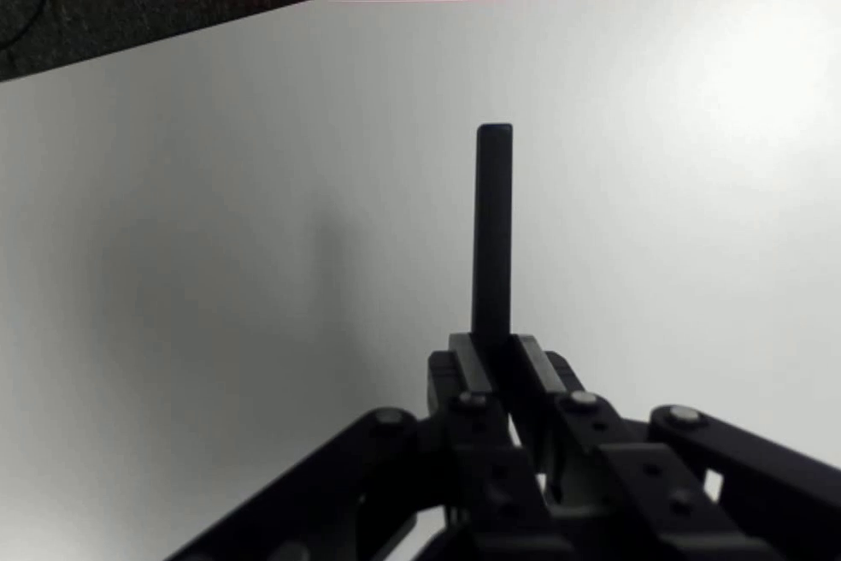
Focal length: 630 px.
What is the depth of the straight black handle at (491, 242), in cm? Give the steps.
Real size: about 6.1 cm
Edge pixels: (490, 348), (493, 123)
Size in the image = sqrt((493 - 490)^2 + (348 - 123)^2) = 225 px
Depth = focal length * real size / size in the image = 630 * 6.1 / 225 = 17.1 cm
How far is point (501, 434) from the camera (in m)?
0.116
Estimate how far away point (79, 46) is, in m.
1.146
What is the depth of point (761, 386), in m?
0.289
